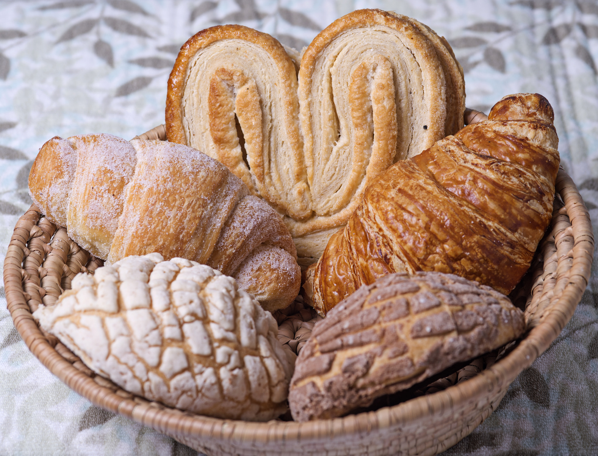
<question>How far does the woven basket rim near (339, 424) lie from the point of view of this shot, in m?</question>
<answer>0.322 m</answer>
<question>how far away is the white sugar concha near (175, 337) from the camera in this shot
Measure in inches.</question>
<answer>13.5 in</answer>
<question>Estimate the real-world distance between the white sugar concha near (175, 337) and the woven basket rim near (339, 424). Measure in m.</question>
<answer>0.073 m</answer>
